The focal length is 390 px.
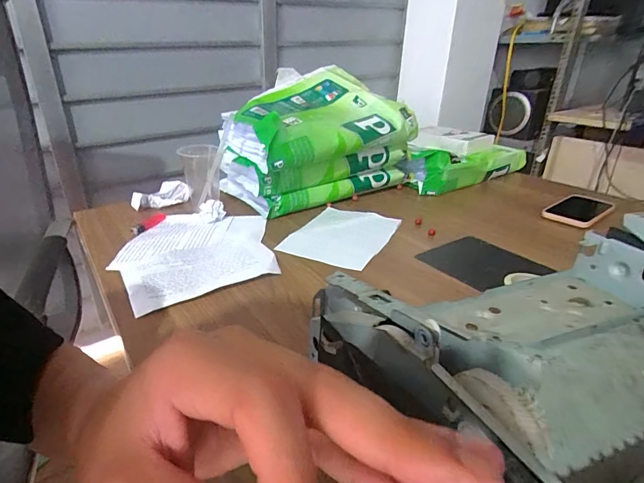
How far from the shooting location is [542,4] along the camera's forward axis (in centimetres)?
220.2

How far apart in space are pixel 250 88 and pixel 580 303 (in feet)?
4.157

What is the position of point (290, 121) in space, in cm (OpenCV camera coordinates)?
(-5.8, -20.8, 68.0)

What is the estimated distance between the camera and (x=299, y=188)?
2.407 feet

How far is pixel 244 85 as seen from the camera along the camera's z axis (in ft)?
4.480

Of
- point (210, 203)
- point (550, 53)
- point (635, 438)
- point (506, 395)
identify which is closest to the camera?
point (506, 395)

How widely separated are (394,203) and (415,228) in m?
0.136

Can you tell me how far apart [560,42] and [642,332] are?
190.3cm

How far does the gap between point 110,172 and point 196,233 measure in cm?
70.0

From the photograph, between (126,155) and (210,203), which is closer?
(210,203)

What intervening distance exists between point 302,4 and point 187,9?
1.257 feet

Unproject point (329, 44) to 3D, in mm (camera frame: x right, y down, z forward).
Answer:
(22, -747, 1500)

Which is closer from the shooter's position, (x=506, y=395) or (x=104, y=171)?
(x=506, y=395)

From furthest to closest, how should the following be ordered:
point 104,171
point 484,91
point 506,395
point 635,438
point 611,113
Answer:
point 484,91, point 611,113, point 104,171, point 635,438, point 506,395

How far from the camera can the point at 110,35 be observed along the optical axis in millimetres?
1129

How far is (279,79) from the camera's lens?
2.638 feet

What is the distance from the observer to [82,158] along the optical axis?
109.2 centimetres

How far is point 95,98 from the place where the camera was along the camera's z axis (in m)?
1.154

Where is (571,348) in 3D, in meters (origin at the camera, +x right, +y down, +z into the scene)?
(0.192, 0.083, 0.327)

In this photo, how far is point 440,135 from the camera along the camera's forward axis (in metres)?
1.036

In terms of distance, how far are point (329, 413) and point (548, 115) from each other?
6.532ft

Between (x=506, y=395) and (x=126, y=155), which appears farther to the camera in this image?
(x=126, y=155)

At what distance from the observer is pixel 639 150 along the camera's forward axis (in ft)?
5.234
